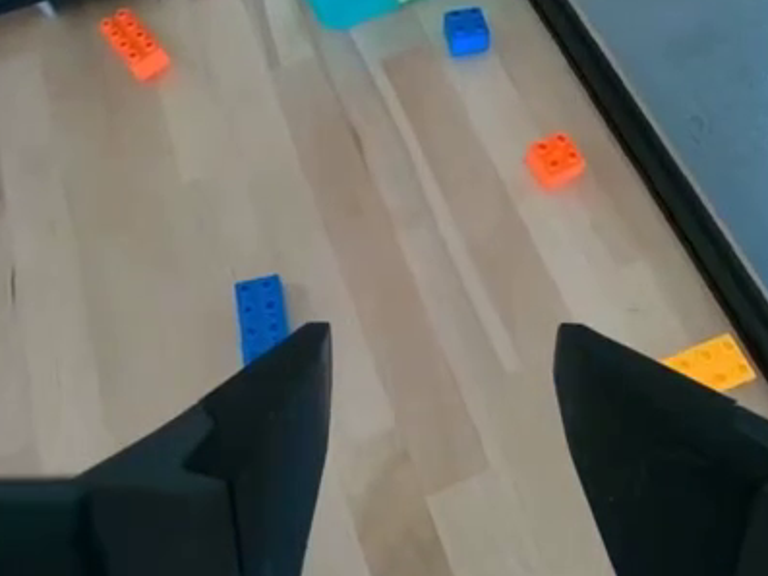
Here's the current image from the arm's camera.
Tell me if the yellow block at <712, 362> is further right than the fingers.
Yep
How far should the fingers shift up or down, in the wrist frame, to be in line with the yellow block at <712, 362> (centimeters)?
Down 15.5 cm
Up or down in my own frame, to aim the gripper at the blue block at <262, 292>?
Down
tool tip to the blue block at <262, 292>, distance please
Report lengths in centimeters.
34.6 cm
